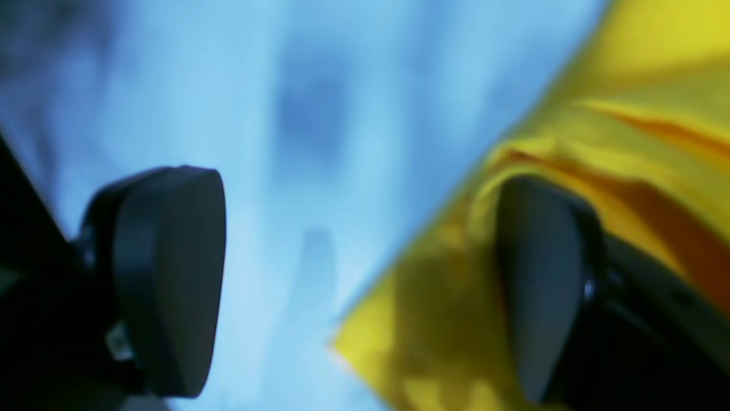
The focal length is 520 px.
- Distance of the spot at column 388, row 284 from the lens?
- roughly 0.206 m
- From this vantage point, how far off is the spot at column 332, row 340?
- roughly 0.213 m
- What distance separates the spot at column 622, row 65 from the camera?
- roughly 0.182 m
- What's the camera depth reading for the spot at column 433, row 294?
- roughly 0.198 m
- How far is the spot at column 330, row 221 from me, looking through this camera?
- roughly 0.217 m
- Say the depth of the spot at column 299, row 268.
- roughly 0.220 m
